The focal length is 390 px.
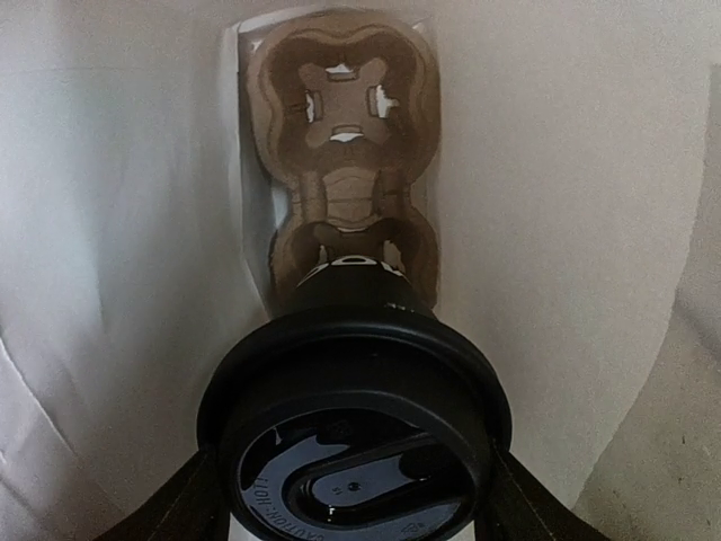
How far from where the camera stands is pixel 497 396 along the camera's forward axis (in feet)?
0.28

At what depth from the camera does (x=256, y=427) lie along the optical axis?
0.239 feet

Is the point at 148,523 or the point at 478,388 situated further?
the point at 478,388

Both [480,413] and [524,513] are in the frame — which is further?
[480,413]

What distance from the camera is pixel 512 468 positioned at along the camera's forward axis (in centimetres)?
7.2

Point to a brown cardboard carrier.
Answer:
[345,136]

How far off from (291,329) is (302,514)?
45 millimetres

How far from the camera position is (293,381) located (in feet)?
0.25

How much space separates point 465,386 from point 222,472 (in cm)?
6.0

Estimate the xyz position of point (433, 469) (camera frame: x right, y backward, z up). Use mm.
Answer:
(19, -78, -44)

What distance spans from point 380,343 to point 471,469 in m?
0.04

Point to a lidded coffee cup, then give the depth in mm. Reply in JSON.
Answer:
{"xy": [354, 445], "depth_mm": 77}

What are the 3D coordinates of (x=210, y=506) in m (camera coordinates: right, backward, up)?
(-0.032, -0.073, -0.053)

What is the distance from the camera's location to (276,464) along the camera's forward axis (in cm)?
7.9

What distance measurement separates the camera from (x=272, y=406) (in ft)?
0.24

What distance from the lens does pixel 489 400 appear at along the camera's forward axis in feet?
0.28

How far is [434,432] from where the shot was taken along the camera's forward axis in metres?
0.07

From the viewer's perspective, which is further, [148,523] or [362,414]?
[362,414]
